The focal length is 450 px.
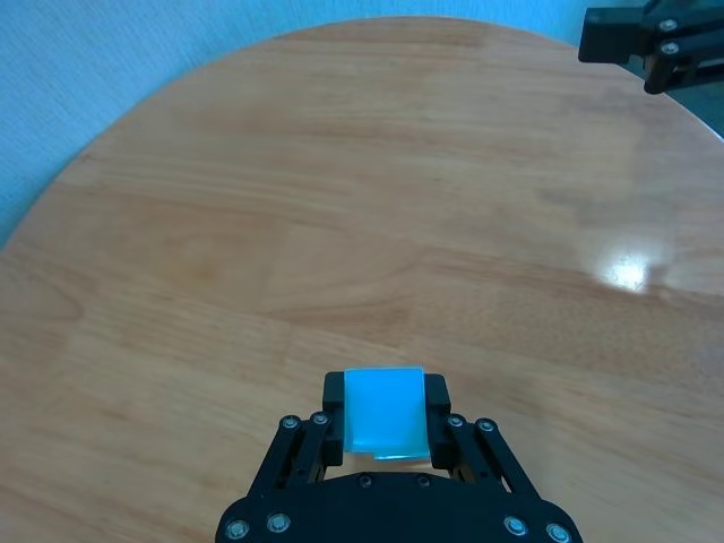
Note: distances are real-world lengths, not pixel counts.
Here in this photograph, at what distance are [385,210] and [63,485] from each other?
0.280m

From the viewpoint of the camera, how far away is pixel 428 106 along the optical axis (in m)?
0.360

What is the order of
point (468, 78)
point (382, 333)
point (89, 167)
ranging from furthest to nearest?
point (89, 167) → point (468, 78) → point (382, 333)

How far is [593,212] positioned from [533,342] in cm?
10.2

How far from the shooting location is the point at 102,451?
0.940 ft

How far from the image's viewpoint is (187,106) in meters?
0.413

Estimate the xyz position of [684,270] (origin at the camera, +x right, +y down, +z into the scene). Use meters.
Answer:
(0.201, -0.003, 0.269)

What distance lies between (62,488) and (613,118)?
45.6 cm

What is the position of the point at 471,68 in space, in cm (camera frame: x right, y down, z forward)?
(9.6, -17.4, 36.9)

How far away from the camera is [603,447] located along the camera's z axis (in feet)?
0.781

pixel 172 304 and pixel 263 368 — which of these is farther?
pixel 172 304

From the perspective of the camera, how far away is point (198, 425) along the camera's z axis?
283mm

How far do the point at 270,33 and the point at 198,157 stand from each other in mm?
199

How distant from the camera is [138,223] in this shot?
364 mm

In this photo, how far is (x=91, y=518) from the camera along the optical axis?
0.270 m

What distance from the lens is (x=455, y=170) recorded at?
0.330 meters

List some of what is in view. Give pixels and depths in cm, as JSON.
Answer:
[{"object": "light blue matte cube", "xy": [385, 408], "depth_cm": 15.9}]
